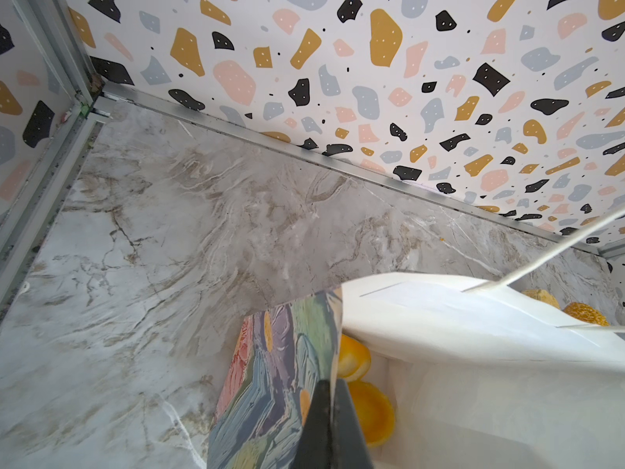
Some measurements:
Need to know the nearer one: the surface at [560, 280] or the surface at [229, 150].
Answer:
The surface at [229, 150].
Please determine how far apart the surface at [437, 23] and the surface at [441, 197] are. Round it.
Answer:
About 0.32 meters.
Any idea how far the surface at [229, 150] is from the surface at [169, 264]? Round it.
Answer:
About 0.18 meters.
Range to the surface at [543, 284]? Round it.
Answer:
About 0.53 meters.
